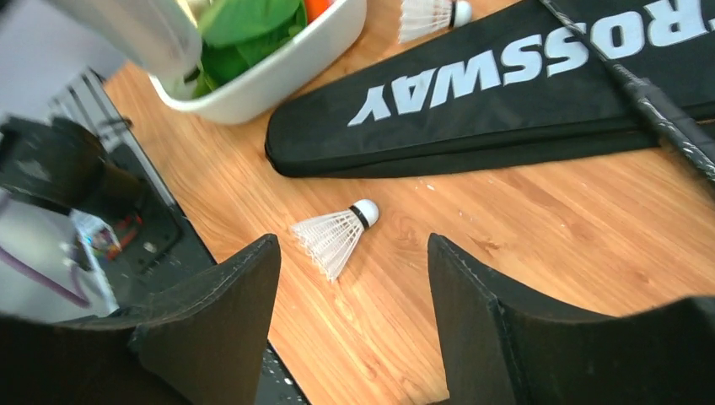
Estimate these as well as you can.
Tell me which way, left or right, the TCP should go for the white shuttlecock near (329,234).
left
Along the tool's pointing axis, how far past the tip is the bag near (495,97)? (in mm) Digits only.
212
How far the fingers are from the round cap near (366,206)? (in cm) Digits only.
18.5
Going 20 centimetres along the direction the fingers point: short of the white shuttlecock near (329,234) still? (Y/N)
N
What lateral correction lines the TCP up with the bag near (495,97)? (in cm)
13.9 right
